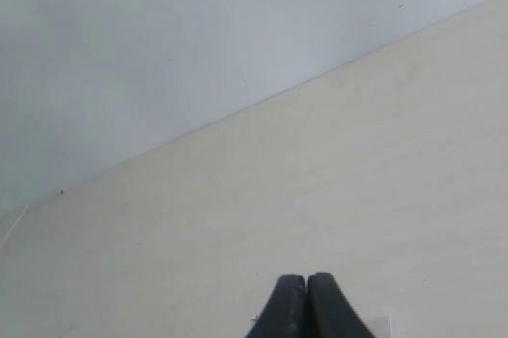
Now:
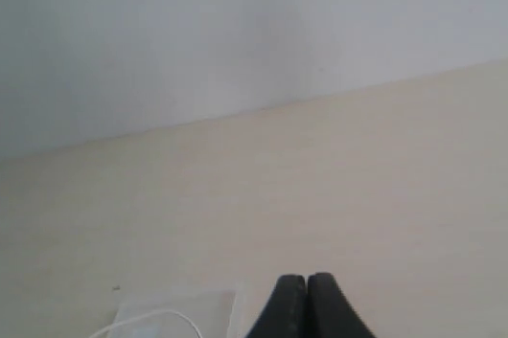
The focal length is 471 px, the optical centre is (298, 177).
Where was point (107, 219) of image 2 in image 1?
[222, 229]
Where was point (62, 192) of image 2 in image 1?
[168, 202]
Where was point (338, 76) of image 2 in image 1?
[426, 8]
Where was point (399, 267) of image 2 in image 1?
out of view
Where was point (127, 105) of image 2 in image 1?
[202, 94]
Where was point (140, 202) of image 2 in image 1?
[248, 205]
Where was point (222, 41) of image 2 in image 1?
[286, 4]
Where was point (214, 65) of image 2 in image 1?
[282, 32]
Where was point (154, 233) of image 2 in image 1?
[274, 241]
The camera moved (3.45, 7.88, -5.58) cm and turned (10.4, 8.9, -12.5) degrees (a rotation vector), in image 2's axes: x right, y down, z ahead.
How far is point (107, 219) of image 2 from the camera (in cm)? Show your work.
Same point in image 1: (222, 229)
Lens distortion: small
Without the rotation = (222, 229) rotated by (-10.4, -8.9, 12.5) degrees = (120, 294)
Parallax in y = 294 - 219 = 75 px
Pixels from centre = 294 - 177 = 117 px
Depth = (focal length * move down - pixels from centre * move ahead) / parallax = (471 * 7.88 - 117 * (-5.58)) / 75 = (3711.48 - (-652.86)) / 75 = 4364.34 / 75 = 58.2 cm
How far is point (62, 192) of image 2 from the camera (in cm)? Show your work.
Same point in image 1: (168, 202)
Lens distortion: small
Without the rotation = (168, 202) rotated by (-10.4, -8.9, 12.5) degrees = (69, 253)
Parallax in y = 253 - 192 = 61 px
Pixels from centre = 253 - 177 = 76 px
Depth = (focal length * move down - pixels from centre * move ahead) / parallax = (471 * 7.88 - 76 * (-5.58)) / 61 = (3711.48 - (-424.08)) / 61 = 4135.56 / 61 = 67.8 cm
